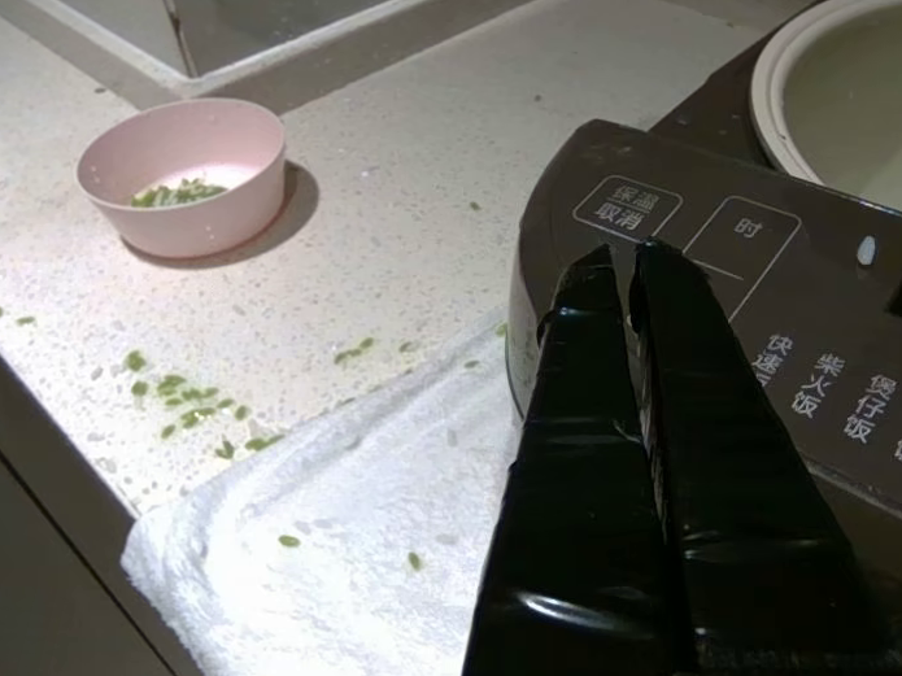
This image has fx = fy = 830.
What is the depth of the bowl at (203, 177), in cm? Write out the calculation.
Real size ≈ 12.2 cm
Edges: (78, 181), (283, 176)
Size in pixels = √((283 - 78)² + (181 - 176)²) = 205 px
Depth = focal length × real size / size in pixels = 830 × 12.2 / 205 = 49.4 cm
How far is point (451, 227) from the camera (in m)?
0.516
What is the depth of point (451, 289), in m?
0.472
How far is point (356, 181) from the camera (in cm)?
55.3
